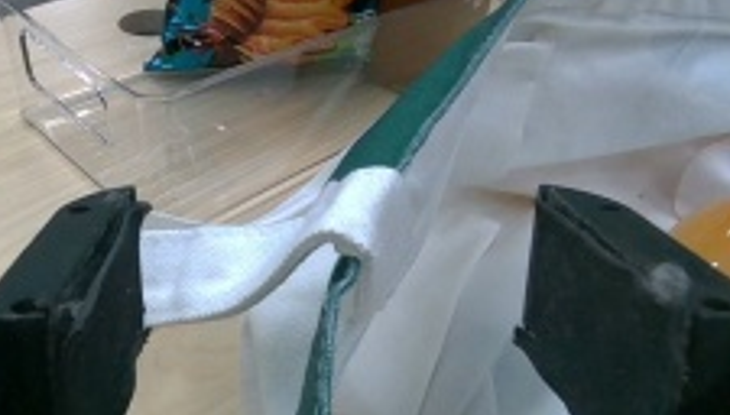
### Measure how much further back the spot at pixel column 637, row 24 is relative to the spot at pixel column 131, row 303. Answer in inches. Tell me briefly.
I'd say 7 inches.

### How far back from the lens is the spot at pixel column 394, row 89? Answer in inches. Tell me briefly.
About 16 inches from the camera.

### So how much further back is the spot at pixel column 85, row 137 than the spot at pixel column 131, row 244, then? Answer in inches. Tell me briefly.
The gap is 10 inches.

